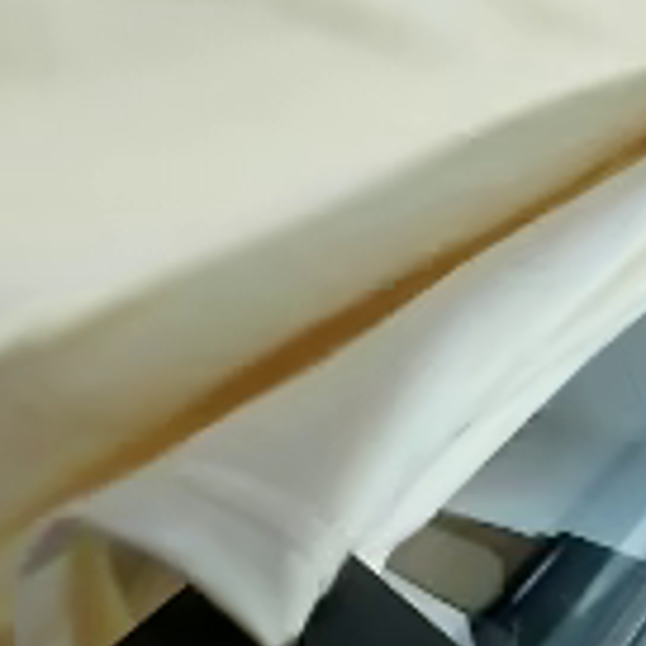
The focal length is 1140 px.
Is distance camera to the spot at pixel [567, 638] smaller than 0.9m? yes
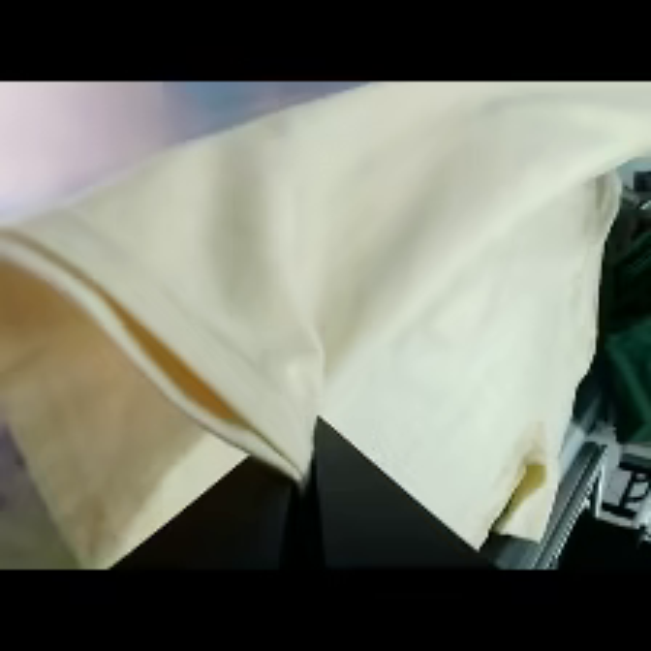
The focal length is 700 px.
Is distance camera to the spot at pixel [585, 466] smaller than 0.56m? no
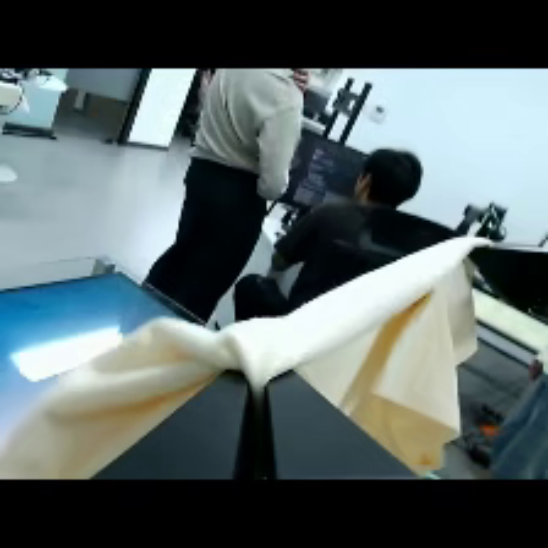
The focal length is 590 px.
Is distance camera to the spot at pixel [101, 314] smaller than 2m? yes
